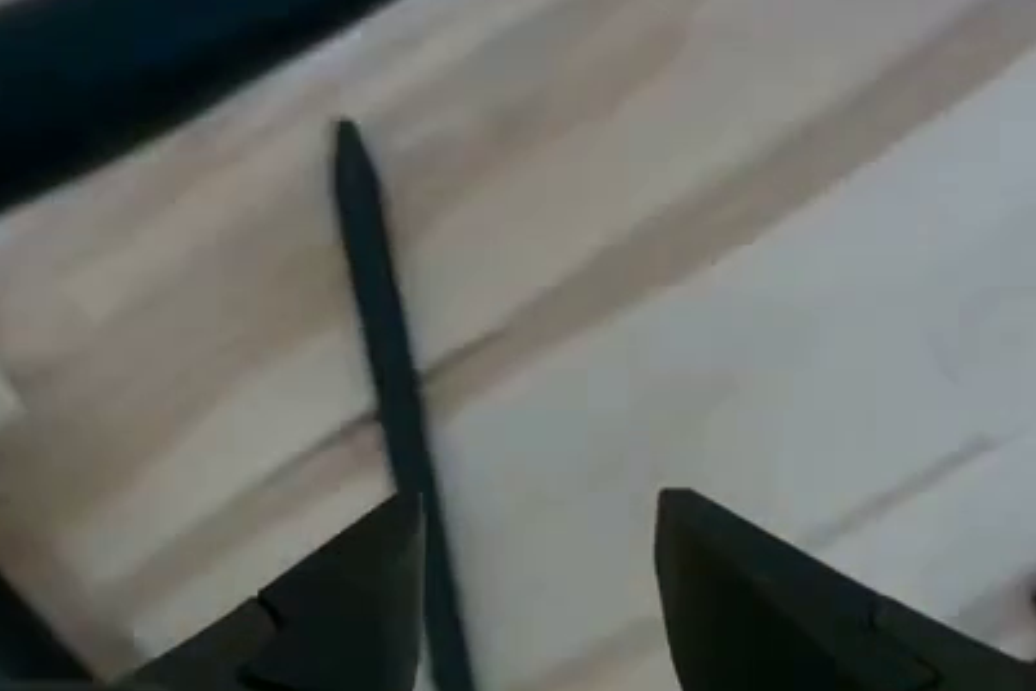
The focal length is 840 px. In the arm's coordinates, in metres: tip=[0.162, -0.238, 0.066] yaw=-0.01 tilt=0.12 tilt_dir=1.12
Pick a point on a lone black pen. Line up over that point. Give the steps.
Lone black pen: pixel (400, 434)
Going straight down, the gripper lands at: (498, 386)
Offset right in the picture ≈ -0.022 m
Offset up in the picture ≈ -0.011 m
Picture right, in the arm's axes = (cos(yaw), sin(yaw)) = (cos(-0.01), sin(-0.01)) = (1.000, -0.010)
Picture up, in the arm's axes = (-sin(yaw), cos(yaw)) = (0.010, 1.000)
Move = offset right × picture right + offset up × picture up = -0.022 × (1.000, -0.010) + (-0.011) × (0.010, 1.000) = (-0.022, -0.011) m
Target = tip + move = (0.162, -0.238) + (-0.022, -0.011) = (0.140, -0.249) m
Distance to move = √((-0.022)² + (-0.011)²) = 0.025 m
Lined up before moving (within 0.02 m)? 0.025 ≥ 0.02, so no
